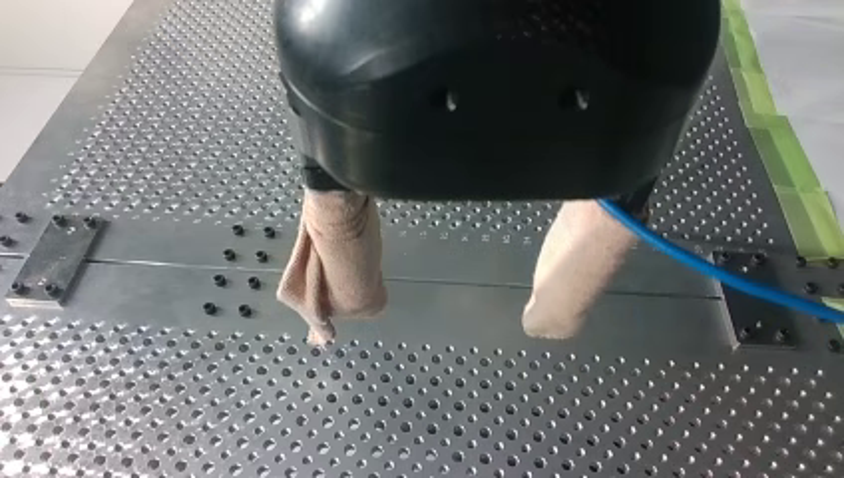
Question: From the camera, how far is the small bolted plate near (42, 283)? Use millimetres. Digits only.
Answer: 534

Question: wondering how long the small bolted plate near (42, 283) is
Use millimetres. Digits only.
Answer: 98

